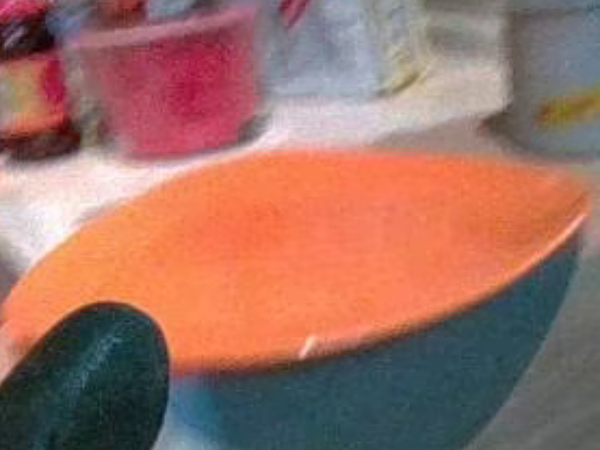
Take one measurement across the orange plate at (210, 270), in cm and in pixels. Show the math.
Real size ≈ 22.9 cm
Edges: (2, 310), (591, 197)
Apparent size = √((591 − 2)² + (310 − 197)²) = 600 px
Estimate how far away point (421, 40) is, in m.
0.683
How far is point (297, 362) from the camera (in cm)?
27.5
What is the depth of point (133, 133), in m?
0.565
